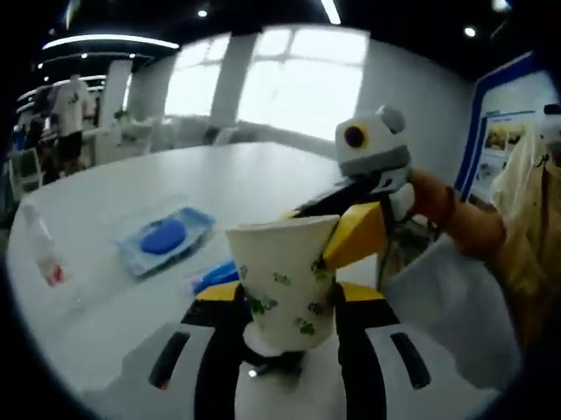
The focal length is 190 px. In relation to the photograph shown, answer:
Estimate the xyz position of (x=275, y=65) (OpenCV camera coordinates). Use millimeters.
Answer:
(-179, -2056, 2167)

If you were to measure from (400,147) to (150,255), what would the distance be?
1.319 ft

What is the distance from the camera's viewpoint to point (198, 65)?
8.602 ft

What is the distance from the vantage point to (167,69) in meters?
2.901

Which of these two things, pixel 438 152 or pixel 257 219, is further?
pixel 438 152

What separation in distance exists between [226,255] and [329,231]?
0.288 m

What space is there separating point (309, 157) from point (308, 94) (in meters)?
1.174

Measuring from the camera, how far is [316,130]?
7.468 feet

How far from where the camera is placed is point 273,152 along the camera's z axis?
147.3 cm

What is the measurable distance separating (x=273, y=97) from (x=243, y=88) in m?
0.574

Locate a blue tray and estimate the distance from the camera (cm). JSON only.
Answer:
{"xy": [195, 229], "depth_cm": 35.2}

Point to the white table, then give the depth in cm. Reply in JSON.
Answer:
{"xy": [219, 175], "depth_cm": 72.1}

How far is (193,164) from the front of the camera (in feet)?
2.553

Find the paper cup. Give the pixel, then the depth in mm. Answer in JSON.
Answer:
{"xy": [282, 262], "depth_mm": 85}

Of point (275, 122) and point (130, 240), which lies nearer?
point (130, 240)

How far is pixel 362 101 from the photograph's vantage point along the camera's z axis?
1894 mm

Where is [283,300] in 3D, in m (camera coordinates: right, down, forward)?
(-0.002, 0.049, 0.087)

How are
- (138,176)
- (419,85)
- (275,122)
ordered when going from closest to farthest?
(138,176)
(419,85)
(275,122)

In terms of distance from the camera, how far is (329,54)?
6.035 feet

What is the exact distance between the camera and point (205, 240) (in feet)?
1.172
